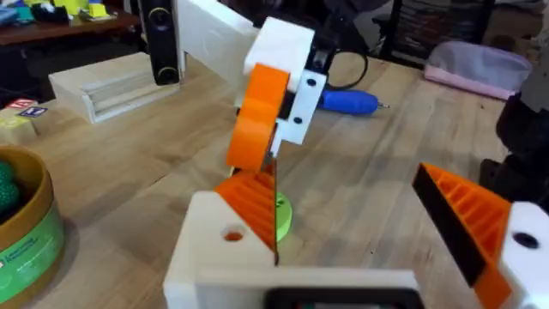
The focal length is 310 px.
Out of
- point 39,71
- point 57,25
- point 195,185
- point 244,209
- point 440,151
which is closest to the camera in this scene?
point 244,209

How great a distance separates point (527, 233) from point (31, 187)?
0.390 metres

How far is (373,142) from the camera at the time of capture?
0.550 metres

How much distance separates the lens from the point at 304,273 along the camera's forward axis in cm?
8.6

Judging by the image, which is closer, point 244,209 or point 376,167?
point 244,209

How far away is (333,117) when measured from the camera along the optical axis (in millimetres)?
613

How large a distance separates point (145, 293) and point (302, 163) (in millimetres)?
280

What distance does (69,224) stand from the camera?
0.360m

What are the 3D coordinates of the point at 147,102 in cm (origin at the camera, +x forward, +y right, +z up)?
(60.3, -23.9, 10.6)

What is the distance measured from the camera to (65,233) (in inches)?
13.73

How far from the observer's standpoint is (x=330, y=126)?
1.919 feet

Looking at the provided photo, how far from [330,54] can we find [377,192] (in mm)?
270

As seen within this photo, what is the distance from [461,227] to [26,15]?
172.6 centimetres

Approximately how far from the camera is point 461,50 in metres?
0.781

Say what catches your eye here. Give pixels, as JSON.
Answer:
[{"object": "wedge", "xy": [256, 120]}]

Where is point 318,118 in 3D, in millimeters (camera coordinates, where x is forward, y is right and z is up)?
(608, 91, 77)

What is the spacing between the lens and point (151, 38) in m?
0.304

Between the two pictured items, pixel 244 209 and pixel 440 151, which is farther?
pixel 440 151
